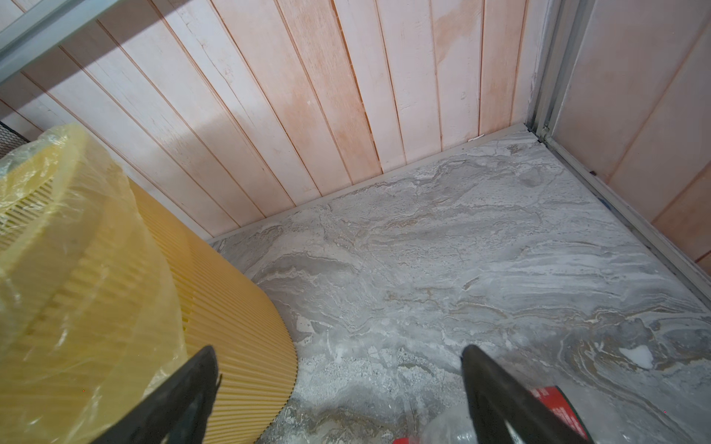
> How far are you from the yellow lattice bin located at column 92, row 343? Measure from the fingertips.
13.6 cm.
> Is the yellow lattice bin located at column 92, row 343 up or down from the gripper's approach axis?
Down.
